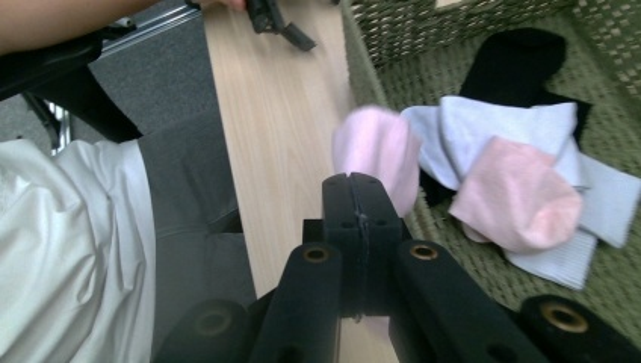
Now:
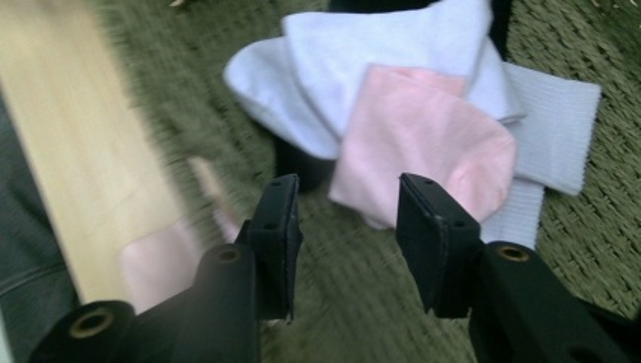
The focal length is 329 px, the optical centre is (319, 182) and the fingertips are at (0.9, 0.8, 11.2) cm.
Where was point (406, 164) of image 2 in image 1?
[508, 201]
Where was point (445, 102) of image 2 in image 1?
[540, 168]
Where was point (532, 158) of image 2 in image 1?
[591, 216]
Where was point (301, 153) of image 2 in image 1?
[434, 181]
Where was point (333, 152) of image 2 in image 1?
[455, 185]
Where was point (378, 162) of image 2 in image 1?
[489, 196]
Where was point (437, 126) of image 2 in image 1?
[533, 181]
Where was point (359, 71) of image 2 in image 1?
[483, 139]
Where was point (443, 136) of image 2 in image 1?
[536, 188]
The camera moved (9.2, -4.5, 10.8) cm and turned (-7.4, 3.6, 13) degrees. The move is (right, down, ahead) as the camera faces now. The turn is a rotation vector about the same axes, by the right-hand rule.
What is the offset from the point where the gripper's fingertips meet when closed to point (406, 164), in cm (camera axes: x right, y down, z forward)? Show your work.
In image 1: (508, 201)
Lens distortion: small
Without the rotation = (508, 201) rotated by (7.4, -3.6, -13) degrees = (478, 119)
Shift in x = 478 − 406 = 72 px
Pixels from centre = 478 − 319 = 159 px
Depth = (focal length × move right − pixels from centre × move ahead) / shift = (329 × 9.2 − 159 × 10.8) / 72 = (3026.8 − 1717.2) / 72 = 1309.6 / 72 = 18.2 cm
Right of the camera = (x − centre x) × depth / focal length = (406 − 319) × 18.2 / 329 = 4.8 cm
Down from the camera = (y − centre y) × depth / focal length = (164 − 182) × 18.2 / 329 = -1.0 cm
From the fingertips = (right, down, depth) − fingertips = (4.8, -1.0, 18.2) − (0.9, 0.8, 11.2) = (3.9, -1.8, 7.0) cm
Would closing now pinch that exact spot? no
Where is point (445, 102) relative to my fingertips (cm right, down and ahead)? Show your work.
In image 1: (540, 168)
Lens distortion: small
Without the rotation = (540, 168) rotated by (7.4, -3.6, -13) degrees = (503, 80)
Shift in x = 503 − 445 = 58 px
Pixels from centre = 503 − 319 = 184 px
Depth = (focal length × move right − pixels from centre × move ahead) / shift = (329 × 9.2 − 184 × 10.8) / 58 = (3026.8 − 1987.2) / 58 = 1039.6 / 58 = 17.9 cm
Right of the camera = (x − centre x) × depth / focal length = (445 − 319) × 17.9 / 329 = 6.9 cm
Down from the camera = (y − centre y) × depth / focal length = (102 − 182) × 17.9 / 329 = -4.4 cm
From the fingertips = (right, down, depth) − fingertips = (6.9, -4.4, 17.9) − (0.9, 0.8, 11.2) = (6.0, -5.2, 6.7) cm
Would closing now pinch that exact spot? no
